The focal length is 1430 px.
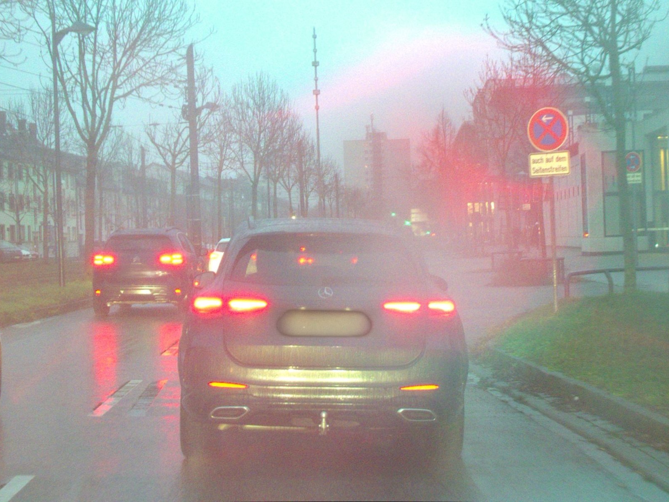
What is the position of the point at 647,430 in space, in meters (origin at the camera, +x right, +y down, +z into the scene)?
(2.26, 1.28, 10.33)

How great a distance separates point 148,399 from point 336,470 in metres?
1.17

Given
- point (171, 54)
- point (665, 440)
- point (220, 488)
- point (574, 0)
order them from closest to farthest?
point (220, 488), point (665, 440), point (574, 0), point (171, 54)

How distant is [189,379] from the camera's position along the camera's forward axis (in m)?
8.34

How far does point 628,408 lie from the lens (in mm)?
10950

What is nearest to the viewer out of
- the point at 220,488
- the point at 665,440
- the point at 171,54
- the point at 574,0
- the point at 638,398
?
the point at 220,488

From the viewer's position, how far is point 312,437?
8344 mm

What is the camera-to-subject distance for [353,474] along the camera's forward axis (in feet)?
27.4

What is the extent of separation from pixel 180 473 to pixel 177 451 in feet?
0.52

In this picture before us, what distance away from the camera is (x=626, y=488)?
8.40m

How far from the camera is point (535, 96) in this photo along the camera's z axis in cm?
1939

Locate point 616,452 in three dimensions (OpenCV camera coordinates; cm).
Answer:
(191, 135, 970)

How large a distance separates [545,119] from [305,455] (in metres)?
12.0

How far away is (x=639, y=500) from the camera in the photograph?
8233 mm

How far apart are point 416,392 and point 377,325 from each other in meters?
0.45

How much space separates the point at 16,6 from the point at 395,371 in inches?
650

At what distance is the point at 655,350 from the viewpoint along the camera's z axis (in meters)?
14.2

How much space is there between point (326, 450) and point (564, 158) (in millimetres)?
11697

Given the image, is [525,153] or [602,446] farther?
[525,153]

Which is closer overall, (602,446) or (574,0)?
(602,446)

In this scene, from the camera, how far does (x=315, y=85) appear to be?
8328 millimetres

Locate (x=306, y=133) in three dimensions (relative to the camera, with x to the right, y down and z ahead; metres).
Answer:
(-0.17, -0.69, 8.47)

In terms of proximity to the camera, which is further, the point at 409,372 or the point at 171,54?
the point at 171,54
